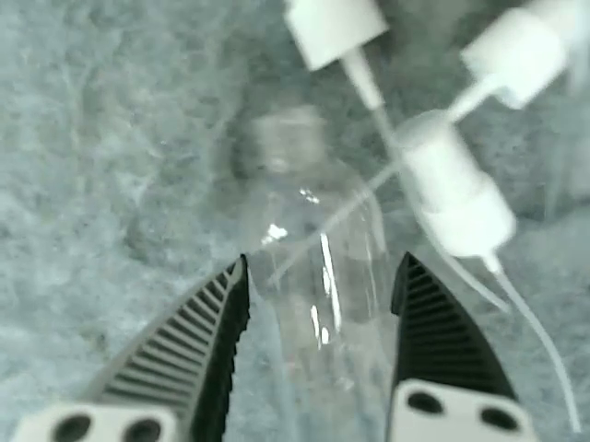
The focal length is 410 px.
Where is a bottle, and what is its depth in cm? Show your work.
Position in the image: (323, 272)
Endpoints: (257, 290), (388, 264)
Size in the image = sqrt((388 - 257)^2 + (290 - 264)^2) = 134 px
Real size ≈ 4.7 cm
Depth = focal length * real size / size in the image = 410 * 4.7 / 134 = 14.4 cm
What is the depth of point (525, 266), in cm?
14.7
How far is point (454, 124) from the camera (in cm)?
12.9
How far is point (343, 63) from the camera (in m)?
0.128
